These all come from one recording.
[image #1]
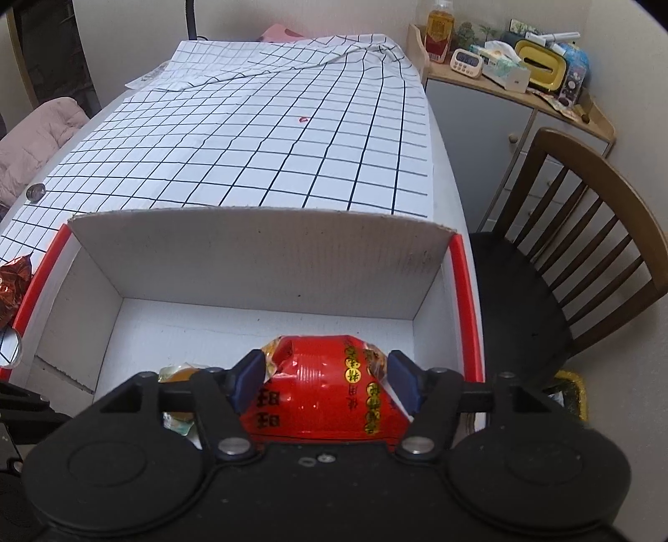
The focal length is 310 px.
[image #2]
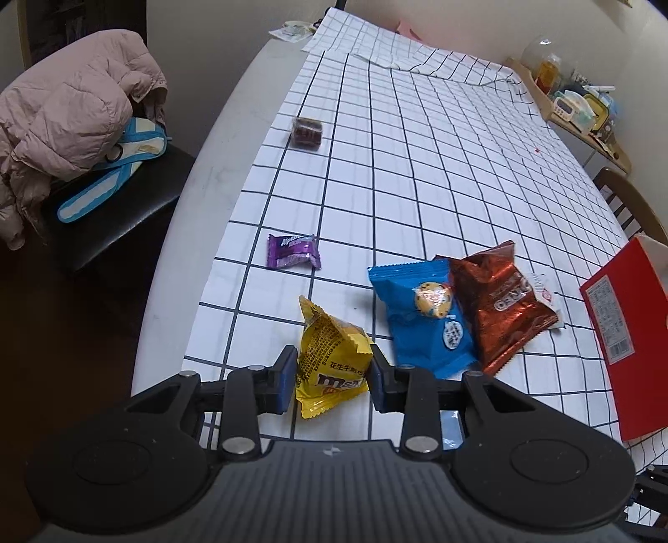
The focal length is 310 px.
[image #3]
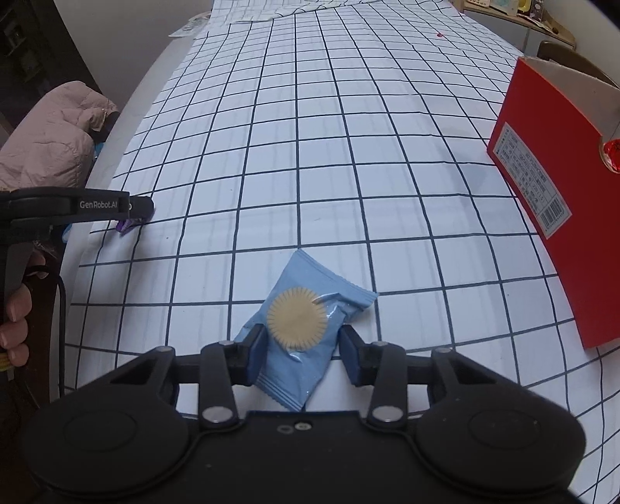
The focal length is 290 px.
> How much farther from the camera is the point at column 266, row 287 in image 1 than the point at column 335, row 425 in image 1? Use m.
The point at column 266, row 287 in image 1 is farther by 0.083 m.
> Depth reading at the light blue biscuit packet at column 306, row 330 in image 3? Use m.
I'd estimate 0.147 m.
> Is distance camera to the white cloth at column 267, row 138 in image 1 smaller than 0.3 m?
nope
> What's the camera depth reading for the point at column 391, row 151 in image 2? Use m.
The depth is 0.348 m.
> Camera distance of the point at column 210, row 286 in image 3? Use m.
About 0.196 m from the camera.
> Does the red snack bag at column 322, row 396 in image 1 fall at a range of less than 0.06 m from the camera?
nope
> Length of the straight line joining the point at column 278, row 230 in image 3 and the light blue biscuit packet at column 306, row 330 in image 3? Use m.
It's about 0.089 m.
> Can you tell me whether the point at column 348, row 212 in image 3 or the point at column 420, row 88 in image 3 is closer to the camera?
It's the point at column 348, row 212 in image 3.
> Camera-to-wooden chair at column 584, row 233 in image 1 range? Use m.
Depth: 0.547 m.
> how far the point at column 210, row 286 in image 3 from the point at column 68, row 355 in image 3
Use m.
Around 0.157 m, point to point.
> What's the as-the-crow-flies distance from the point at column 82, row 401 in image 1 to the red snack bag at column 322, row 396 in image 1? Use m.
Around 0.210 m, point to point.
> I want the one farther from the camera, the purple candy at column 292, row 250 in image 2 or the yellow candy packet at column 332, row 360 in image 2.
The more distant is the purple candy.
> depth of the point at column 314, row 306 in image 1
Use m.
Around 0.244 m.
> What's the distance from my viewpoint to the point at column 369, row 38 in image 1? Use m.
About 0.609 m.
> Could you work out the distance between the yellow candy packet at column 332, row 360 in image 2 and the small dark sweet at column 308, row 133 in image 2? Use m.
They're about 0.251 m apart.
